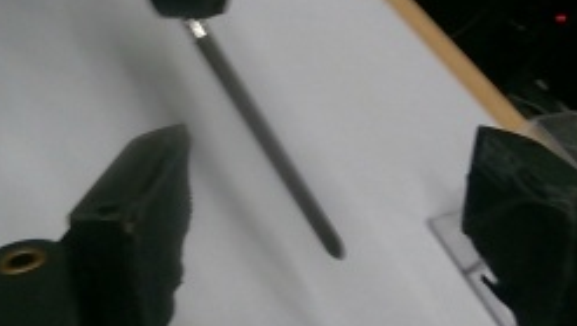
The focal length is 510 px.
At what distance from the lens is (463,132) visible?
44.2 cm

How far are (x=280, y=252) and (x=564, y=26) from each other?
1696 mm

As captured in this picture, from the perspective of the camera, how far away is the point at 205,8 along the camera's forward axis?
0.579 feet

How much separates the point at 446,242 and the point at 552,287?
0.893 ft

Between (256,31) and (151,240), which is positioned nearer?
(151,240)

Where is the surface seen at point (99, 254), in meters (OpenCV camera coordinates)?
(-0.025, 0.012, 0.068)

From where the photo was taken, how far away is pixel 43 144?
0.256m

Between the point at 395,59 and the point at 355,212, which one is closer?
the point at 355,212

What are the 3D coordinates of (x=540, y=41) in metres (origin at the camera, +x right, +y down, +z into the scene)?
(0.878, -0.427, 1.771)

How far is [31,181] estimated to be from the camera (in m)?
0.241

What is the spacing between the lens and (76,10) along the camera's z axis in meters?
0.329

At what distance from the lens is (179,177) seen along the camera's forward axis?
8.6 centimetres

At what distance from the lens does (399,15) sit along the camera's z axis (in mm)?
599

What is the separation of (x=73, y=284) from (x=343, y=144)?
0.303 m

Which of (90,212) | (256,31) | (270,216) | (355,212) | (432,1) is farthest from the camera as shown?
(432,1)

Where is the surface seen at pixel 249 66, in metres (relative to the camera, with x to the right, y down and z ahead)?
(-0.028, -0.071, 0.370)

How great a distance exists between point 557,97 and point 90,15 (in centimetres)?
229.6

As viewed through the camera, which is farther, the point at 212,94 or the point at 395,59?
the point at 395,59

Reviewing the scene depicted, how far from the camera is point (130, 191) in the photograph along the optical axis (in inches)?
2.88

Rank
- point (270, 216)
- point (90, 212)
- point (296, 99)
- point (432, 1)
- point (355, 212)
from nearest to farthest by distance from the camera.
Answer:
point (90, 212) < point (270, 216) < point (355, 212) < point (296, 99) < point (432, 1)

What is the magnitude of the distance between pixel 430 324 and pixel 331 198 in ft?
0.300

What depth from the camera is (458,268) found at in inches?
12.94

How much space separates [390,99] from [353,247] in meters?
0.167
